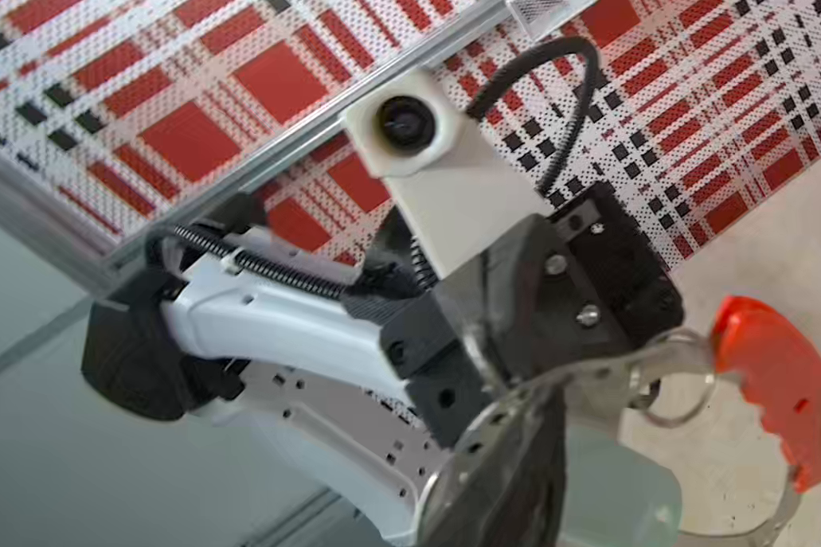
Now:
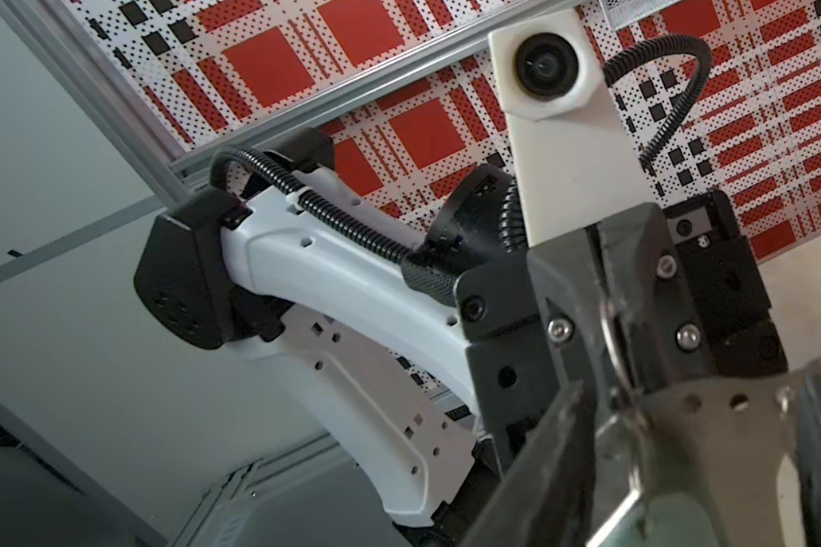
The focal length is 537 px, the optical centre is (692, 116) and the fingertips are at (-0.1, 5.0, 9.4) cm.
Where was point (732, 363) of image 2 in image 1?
[635, 322]
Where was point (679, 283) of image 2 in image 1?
[572, 273]
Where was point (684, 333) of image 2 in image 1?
[584, 313]
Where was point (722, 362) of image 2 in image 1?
[627, 324]
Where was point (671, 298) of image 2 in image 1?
[568, 288]
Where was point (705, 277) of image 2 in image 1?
[607, 257]
